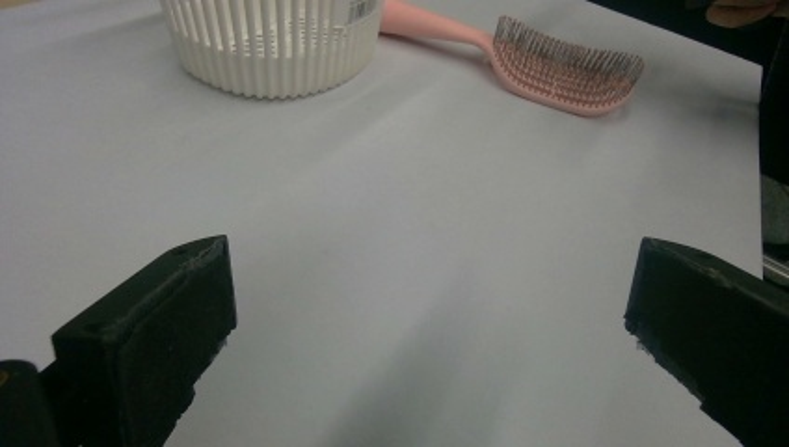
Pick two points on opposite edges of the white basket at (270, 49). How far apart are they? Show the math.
Actual size ~ 12.7 cm
Opposite edges: (177, 49), (373, 49)
Size in the image = 373 - 177 = 196 px
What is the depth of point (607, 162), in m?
0.283
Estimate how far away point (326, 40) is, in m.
0.242
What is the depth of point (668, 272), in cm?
7.8
